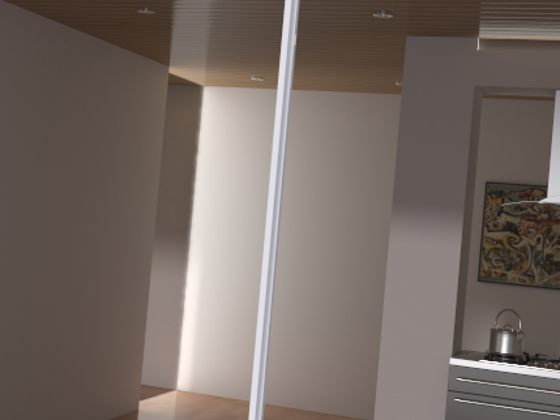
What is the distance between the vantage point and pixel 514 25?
6224 mm

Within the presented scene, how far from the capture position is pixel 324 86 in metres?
9.62

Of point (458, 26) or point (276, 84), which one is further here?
point (276, 84)

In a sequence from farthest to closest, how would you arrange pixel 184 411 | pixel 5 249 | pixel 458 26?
pixel 184 411, pixel 5 249, pixel 458 26

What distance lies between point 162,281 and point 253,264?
0.86 m

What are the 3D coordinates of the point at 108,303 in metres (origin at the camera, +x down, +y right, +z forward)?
(0.68, -1.23, 8.31)

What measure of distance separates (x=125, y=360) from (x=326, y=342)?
1940 millimetres

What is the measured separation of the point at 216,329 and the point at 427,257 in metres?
3.78

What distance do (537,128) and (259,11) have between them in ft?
12.6

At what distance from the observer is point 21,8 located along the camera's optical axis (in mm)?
6725

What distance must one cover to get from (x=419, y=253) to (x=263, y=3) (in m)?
1.72

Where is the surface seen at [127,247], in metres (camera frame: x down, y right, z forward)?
(0.28, -1.13, 8.55)

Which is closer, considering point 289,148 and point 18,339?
point 18,339

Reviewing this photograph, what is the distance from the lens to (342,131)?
32.5 ft

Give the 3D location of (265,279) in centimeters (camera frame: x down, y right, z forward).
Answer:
(20, -4, 341)

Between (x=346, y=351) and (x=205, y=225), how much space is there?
163 centimetres

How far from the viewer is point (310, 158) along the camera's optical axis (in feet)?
32.7

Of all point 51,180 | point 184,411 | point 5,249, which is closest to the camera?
point 5,249

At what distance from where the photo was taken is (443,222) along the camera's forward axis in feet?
22.0

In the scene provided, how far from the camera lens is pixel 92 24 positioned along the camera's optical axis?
716cm

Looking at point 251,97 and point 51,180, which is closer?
point 51,180

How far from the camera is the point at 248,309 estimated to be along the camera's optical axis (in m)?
10.1

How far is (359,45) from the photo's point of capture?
286 inches
